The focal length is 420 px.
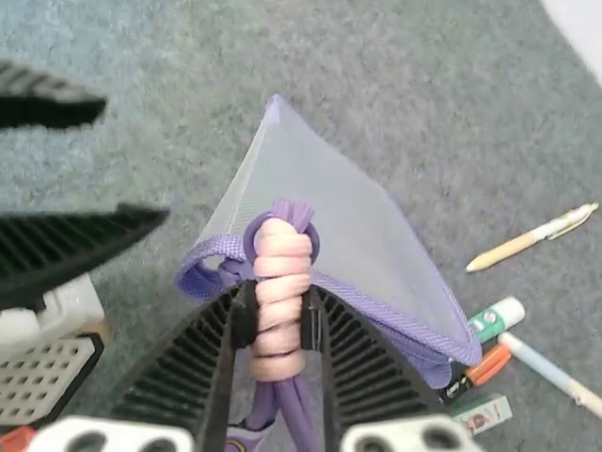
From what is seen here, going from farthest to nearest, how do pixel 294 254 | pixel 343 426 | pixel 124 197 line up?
pixel 124 197 > pixel 294 254 > pixel 343 426

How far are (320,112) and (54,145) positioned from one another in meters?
0.210

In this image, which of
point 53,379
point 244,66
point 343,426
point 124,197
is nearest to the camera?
point 343,426

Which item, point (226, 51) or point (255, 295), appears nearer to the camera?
point (255, 295)

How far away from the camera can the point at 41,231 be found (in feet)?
0.346

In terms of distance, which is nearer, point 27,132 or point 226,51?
point 27,132

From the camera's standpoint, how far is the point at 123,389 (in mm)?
81

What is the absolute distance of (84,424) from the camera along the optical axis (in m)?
0.071

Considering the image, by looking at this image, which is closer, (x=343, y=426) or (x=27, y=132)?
(x=343, y=426)

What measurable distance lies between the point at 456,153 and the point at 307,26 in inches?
6.95

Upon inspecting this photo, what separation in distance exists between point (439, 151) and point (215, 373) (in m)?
0.330

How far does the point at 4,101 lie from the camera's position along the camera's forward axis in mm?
111

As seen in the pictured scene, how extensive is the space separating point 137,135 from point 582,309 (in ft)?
1.279

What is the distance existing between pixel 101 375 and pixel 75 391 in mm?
18

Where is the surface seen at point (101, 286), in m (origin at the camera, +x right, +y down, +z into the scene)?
(-0.148, 0.042, 0.301)

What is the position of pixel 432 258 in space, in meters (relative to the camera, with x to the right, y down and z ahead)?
(0.100, 0.026, 0.346)

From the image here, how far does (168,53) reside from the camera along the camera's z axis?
356mm

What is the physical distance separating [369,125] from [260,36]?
0.125 meters

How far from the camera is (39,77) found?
12.0 cm

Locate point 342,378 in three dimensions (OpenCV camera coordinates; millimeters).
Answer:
(7, 32, 89)

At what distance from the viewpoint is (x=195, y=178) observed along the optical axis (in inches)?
13.06

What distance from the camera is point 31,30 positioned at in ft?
1.119

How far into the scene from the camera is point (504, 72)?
0.409 m
